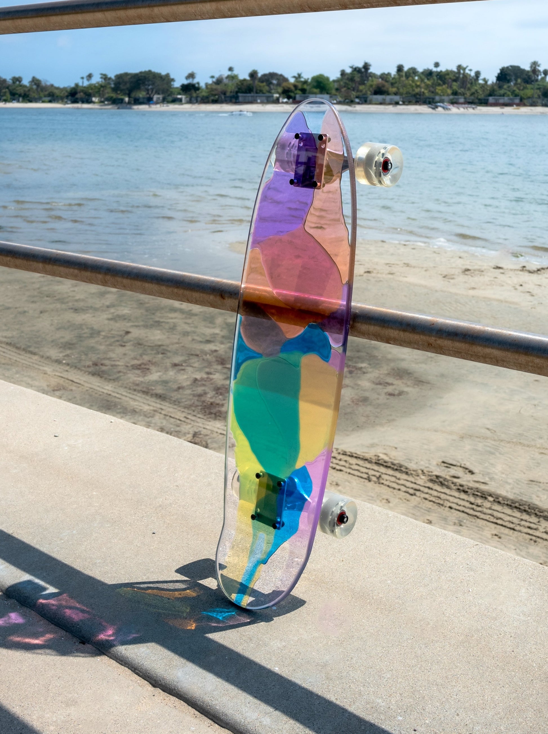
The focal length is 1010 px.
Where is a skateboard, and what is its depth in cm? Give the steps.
Position in the image: (293, 357)
Endpoints: (260, 606), (322, 100)
Apparent span = sqrt((322 - 260)^2 + (606 - 100)^2) = 510 px
Physical span: about 72.0 cm
Depth = focal length * physical span / apparent span = 1010 * 72.0 / 510 = 142.6 cm
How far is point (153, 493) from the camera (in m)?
1.744
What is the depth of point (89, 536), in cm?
161.4
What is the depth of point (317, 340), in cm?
138.6
